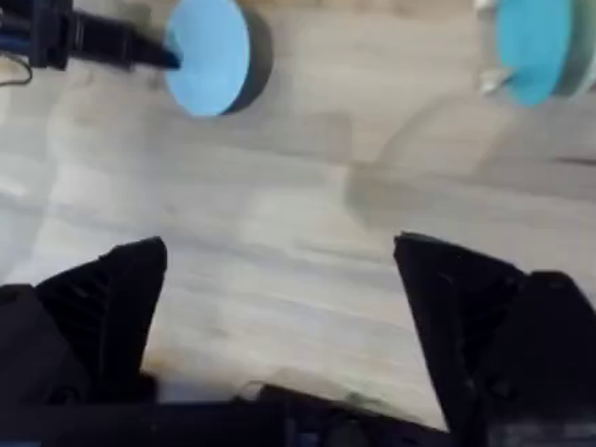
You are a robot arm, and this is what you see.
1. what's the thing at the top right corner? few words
A teal disc, like a plate
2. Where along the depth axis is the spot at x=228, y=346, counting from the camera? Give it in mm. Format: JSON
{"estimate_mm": 535}
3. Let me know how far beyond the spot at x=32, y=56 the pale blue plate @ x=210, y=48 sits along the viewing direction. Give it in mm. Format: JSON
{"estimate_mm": 67}
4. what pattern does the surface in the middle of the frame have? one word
Woodgrain
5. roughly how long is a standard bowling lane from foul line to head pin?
It's about 60 feet, or a little over 18 metres.
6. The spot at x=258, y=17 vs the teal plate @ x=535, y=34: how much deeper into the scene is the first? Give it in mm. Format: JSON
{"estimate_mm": 119}
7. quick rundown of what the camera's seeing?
A blurry view of a pale wooden surface, with the gripper's two black fingers at the lower left and right. Near the top there's a light blue disc on the left with a dark pointed tool-like part by it, and a teal disc on the right. The middle of the surface is mostly empty.
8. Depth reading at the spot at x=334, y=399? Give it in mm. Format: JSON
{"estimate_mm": 517}
